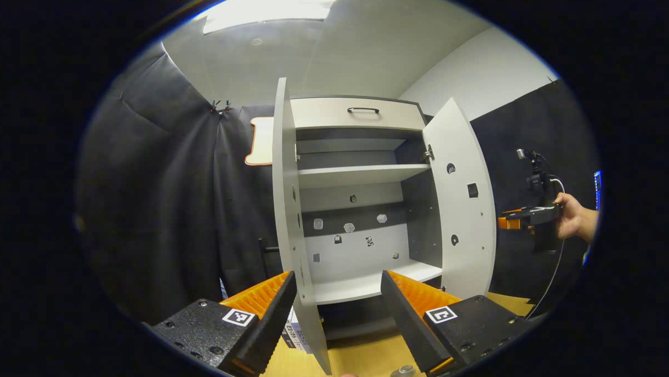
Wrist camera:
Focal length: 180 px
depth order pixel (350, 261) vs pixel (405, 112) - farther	pixel (350, 261)
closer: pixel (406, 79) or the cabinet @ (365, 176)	cabinet @ (365, 176)
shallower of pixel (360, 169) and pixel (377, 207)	pixel (360, 169)
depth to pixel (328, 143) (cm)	68.9
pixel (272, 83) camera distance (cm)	180.9
